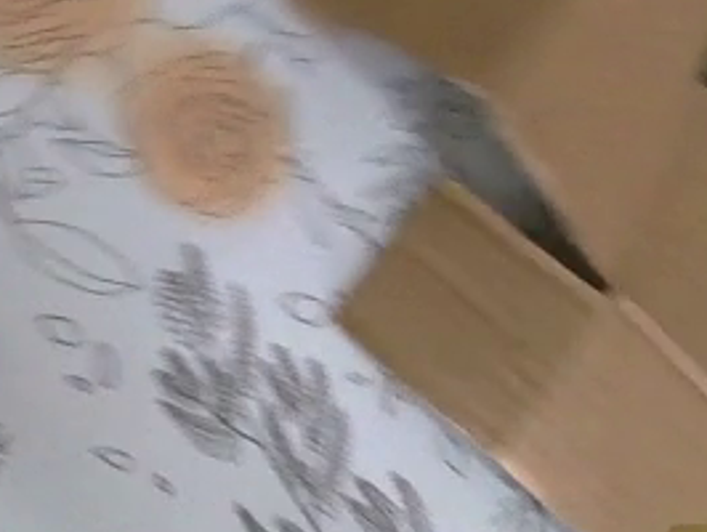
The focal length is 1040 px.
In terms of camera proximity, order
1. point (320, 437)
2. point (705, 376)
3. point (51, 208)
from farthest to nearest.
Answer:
point (705, 376), point (320, 437), point (51, 208)

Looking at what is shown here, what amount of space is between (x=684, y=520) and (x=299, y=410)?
0.280 feet

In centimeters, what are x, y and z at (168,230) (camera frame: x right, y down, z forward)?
(-3.0, -0.6, 16.7)

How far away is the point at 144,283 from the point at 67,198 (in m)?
0.018

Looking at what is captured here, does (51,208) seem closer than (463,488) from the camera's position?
Yes

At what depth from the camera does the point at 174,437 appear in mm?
166

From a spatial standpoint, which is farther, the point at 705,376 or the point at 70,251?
the point at 705,376

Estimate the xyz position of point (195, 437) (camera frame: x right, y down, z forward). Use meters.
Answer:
(-0.026, 0.028, 0.168)

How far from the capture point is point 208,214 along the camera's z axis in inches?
6.73

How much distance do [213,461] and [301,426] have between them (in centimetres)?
1.7

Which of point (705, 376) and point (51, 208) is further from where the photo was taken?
point (705, 376)

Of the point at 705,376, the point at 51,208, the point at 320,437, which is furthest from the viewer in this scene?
the point at 705,376

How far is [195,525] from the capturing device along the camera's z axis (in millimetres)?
167

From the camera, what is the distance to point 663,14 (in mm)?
202

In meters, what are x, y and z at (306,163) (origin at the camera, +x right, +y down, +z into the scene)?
(-0.008, -0.018, 0.181)

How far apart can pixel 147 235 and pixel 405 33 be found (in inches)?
2.26

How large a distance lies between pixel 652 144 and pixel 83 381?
0.375 ft

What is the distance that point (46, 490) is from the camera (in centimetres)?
15.6

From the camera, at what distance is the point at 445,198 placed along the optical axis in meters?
0.193

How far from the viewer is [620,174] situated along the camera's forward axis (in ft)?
0.637

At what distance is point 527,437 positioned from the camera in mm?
190

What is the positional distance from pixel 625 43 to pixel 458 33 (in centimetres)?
3.6

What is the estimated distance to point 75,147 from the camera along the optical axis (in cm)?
16.0
